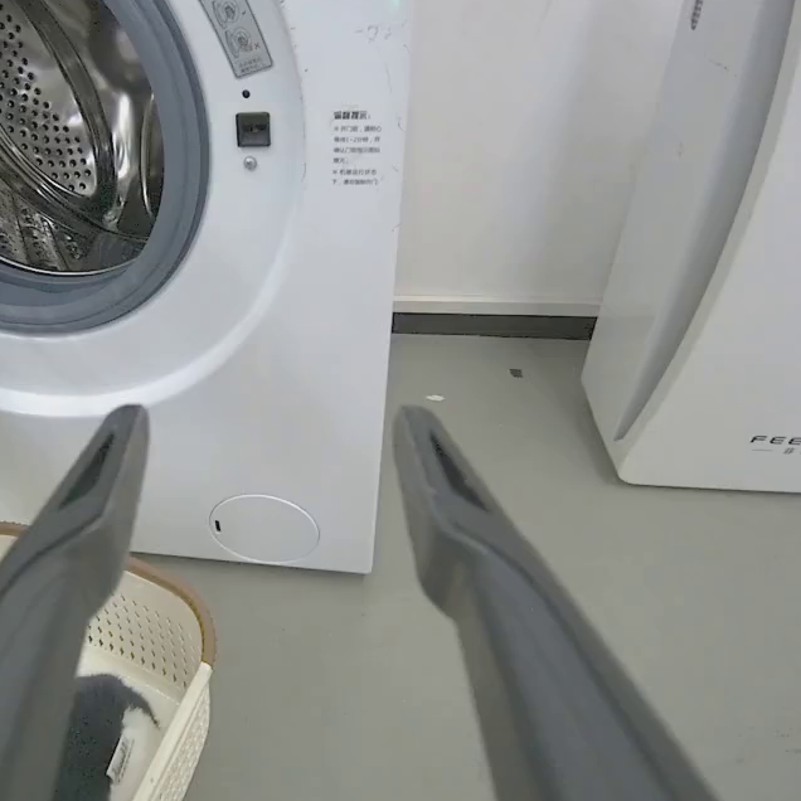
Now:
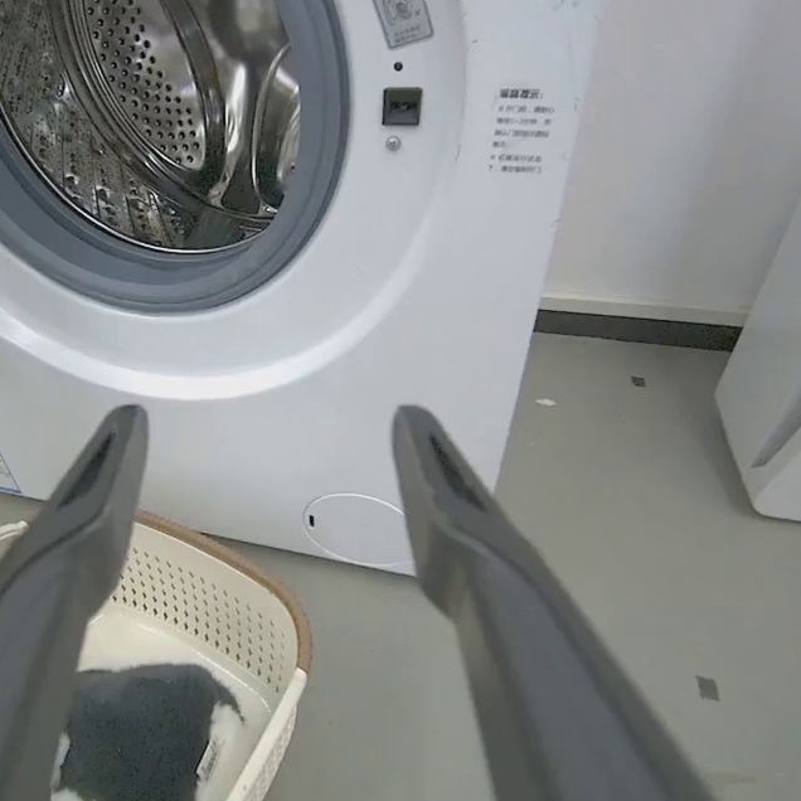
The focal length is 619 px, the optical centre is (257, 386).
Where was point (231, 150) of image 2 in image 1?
[122, 176]
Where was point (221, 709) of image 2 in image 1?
[131, 713]
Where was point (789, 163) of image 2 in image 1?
[625, 169]
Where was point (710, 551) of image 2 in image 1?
[585, 520]
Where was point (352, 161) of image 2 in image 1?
[215, 181]
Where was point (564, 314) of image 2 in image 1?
[445, 315]
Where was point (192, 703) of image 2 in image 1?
[102, 710]
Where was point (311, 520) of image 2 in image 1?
[217, 525]
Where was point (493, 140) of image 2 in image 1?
[333, 157]
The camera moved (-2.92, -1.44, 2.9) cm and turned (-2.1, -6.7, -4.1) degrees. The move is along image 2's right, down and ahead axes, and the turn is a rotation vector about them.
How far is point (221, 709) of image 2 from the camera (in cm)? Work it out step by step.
In image 1: (131, 713)
Lens distortion: small
Without the rotation = (131, 713) rotated by (2.1, 6.7, 4.1) degrees = (185, 672)
Parallax in y = 672 - 709 = -37 px
Pixels from centre = 672 - 386 = 286 px
Depth = (focal length × move down - pixels from centre × move ahead) / parallax = (619 × (-1.44) - 286 × 2.9) / (-37) = (-891.36 - 829.4) / (-37) = -1720.76 / (-37) = 46.5 cm
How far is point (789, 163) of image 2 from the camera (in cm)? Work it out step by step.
In image 1: (625, 169)
Lens distortion: too large to triangulate
Depth by eye ≈ 73.3 cm
